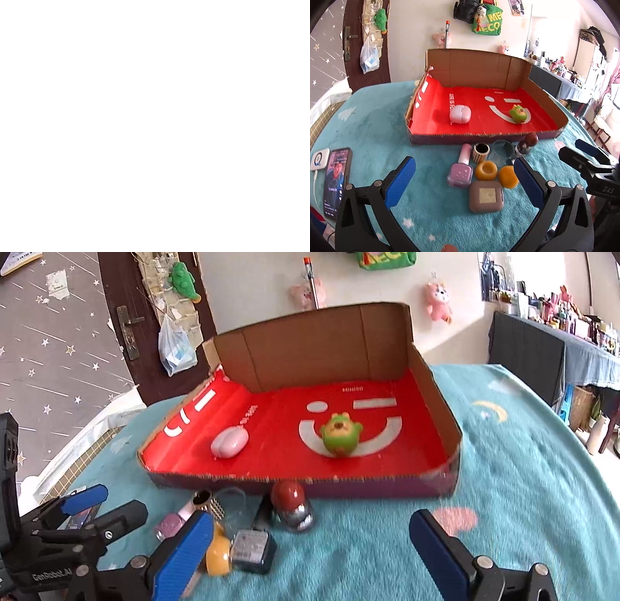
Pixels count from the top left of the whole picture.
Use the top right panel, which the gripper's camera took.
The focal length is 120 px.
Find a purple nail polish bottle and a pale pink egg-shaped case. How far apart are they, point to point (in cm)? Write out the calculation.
Purple nail polish bottle: at (459, 172), depth ≈ 16.4 cm
Pale pink egg-shaped case: at (459, 116), depth ≈ 25.0 cm
Gap across the image ≈ 8.5 cm
Depth gap = 25.0 - 16.4 = 8.6 cm
Straight-line distance = √(gap across the image² + depth gap²) = √(8.5² + 8.6²) = 12.1 cm
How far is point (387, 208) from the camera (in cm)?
4.3
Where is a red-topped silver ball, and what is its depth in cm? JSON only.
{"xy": [531, 140], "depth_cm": 18.8}
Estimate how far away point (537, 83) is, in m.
1.25
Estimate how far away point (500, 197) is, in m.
0.14
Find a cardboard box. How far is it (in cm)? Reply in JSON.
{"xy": [418, 140], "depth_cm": 19.6}
